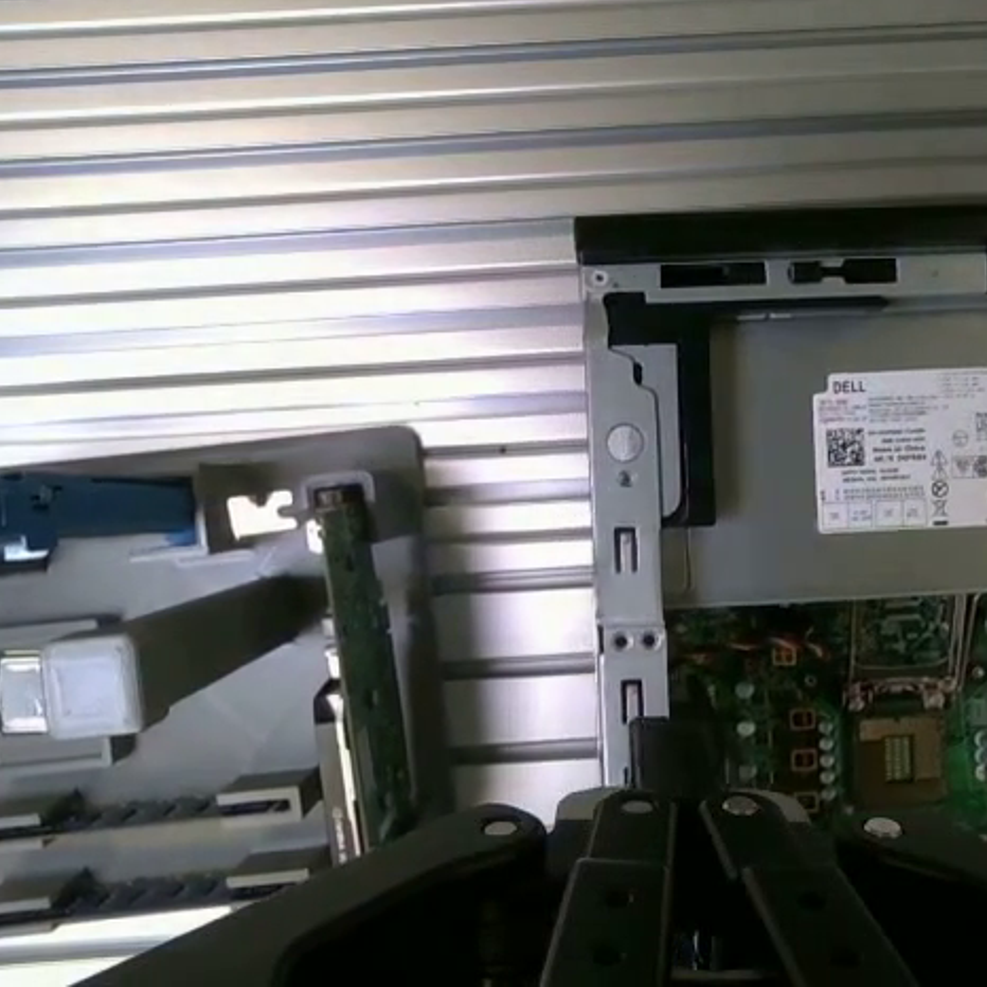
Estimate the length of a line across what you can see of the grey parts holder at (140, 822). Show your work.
Physical size: about 19.6 cm
Edges: (169, 453), (219, 902)
Size in pixels = sqrt((219 - 169)^2 + (902 - 453)^2) = 452 px
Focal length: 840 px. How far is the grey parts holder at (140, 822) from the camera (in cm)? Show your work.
Distance from the camera = focal length * physical size / size in pixels = 840 * 19.6 / 452 = 36.4 cm
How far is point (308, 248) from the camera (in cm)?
37.6
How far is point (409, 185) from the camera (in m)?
0.375
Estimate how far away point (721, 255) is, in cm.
21.1
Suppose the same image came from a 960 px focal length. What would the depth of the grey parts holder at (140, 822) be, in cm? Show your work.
Distance from the camera = focal length * physical size / size in pixels = 960 * 19.6 / 452 = 41.6 cm
